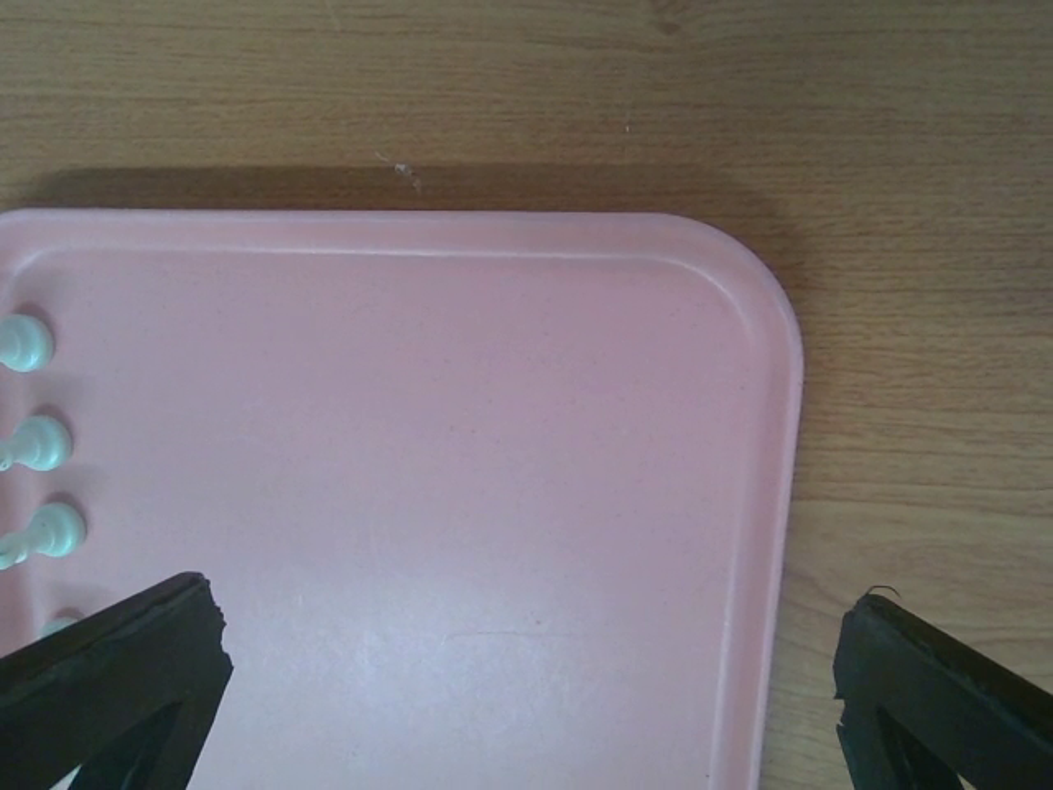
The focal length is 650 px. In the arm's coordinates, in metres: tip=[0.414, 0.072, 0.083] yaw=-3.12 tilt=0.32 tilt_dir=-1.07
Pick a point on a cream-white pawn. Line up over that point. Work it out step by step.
Cream-white pawn: pixel (38, 445)
Spot straight below the gripper: (577, 482)
Gap right in the picture ≈ -0.150 m
Gap up in the picture ≈ 0.004 m
Picture right, in the arm's axes = (cos(yaw), sin(yaw)) = (cos(-3.12), sin(-3.12)) = (-1.000, -0.022)
Picture up, in the arm's axes = (-sin(yaw), cos(yaw)) = (0.022, -1.000)
Move = gap right * picture right + gap up * picture up = -0.150 * (-1.000, -0.022) + 0.004 * (0.022, -1.000) = (0.150, -0.001) m
New position = tip + move = (0.414, 0.072) + (0.150, -0.001) = (0.564, 0.071) m
Distance to move = sqrt(0.150^2 + (-0.001)^2) = 0.150 m
Lined up before the move (within 0.02 m)? 0.150 >= 0.02, so no
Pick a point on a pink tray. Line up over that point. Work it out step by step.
Pink tray: pixel (466, 460)
Spot straight below the gripper: (577, 482)
Gap right in the picture ≈ -0.029 m
Gap up in the picture ≈ 0.005 m
Picture right, in the arm's axes = (cos(yaw), sin(yaw)) = (cos(-3.12), sin(-3.12)) = (-1.000, -0.022)
Picture up, in the arm's axes = (-sin(yaw), cos(yaw)) = (0.022, -1.000)
Move = gap right * picture right + gap up * picture up = -0.029 * (-1.000, -0.022) + 0.005 * (0.022, -1.000) = (0.029, -0.004) m
New position = tip + move = (0.414, 0.072) + (0.029, -0.004) = (0.443, 0.068) m
Distance to move = sqrt(0.029^2 + (-0.004)^2) = 0.029 m
Lined up before the move (within 0.02 m)? 0.029 >= 0.02, so no
